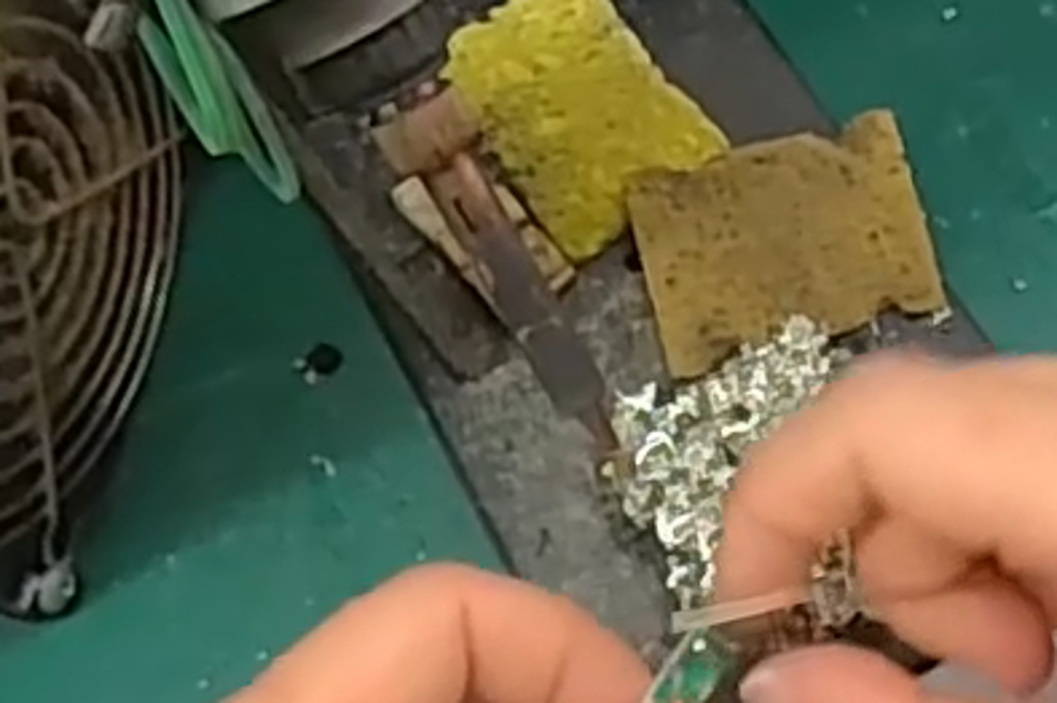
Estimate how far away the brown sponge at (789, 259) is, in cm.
30.2
